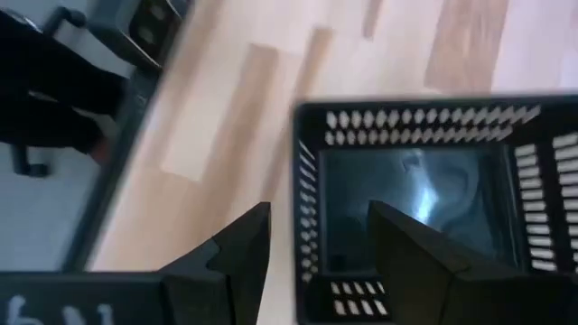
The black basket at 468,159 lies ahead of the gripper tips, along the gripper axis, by 10 cm.
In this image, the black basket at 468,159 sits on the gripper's right.
